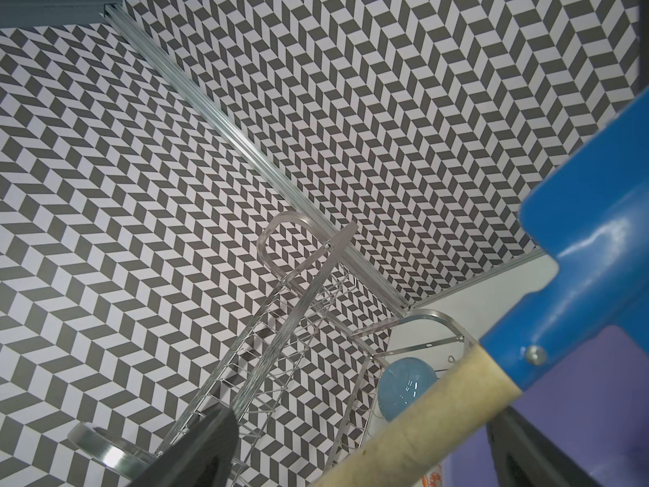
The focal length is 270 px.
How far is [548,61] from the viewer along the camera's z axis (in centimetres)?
41.9

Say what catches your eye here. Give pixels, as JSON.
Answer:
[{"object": "handle", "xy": [427, 417]}]

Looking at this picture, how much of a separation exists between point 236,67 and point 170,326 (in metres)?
0.518

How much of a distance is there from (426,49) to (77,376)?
69.9 cm

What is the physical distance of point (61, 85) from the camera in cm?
50.3

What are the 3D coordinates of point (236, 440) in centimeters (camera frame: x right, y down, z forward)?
(-3.0, 6.4, 9.3)

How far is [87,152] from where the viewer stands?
1.581 ft

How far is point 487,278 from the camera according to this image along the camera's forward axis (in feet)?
1.849

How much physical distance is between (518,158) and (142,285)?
709mm

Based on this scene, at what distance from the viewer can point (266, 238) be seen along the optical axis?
2.074ft

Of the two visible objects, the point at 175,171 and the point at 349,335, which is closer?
the point at 175,171

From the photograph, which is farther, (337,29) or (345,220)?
(345,220)

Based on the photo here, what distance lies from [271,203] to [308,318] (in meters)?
0.277

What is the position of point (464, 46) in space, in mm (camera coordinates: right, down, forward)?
(230, -301, 448)

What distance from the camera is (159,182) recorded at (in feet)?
1.758

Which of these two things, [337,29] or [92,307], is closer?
[92,307]

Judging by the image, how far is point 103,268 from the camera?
0.434 metres

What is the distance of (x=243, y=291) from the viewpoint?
55.0cm
